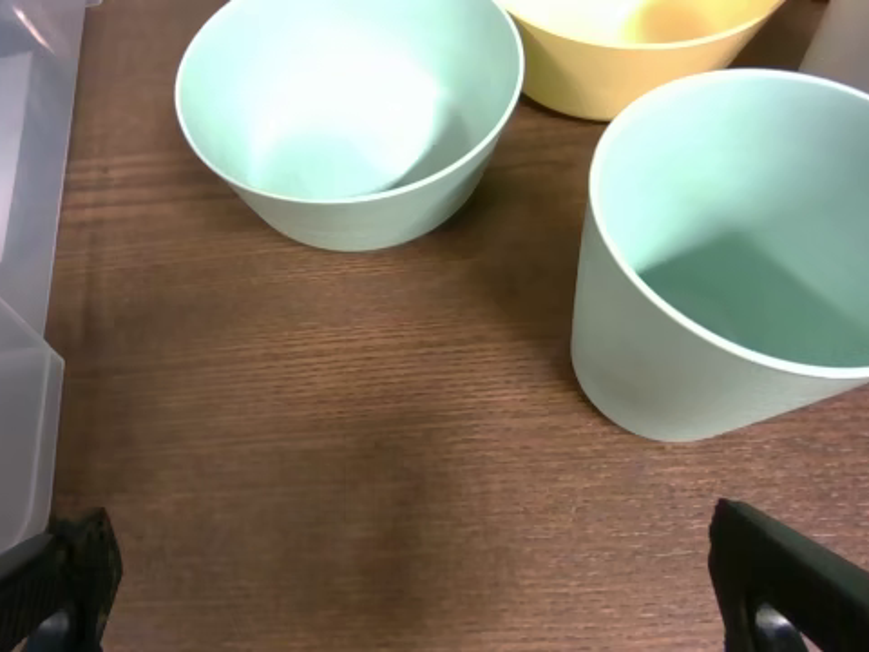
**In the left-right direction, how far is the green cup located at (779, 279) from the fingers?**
Right by 0.109 m

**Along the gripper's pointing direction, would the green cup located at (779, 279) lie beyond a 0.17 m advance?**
No

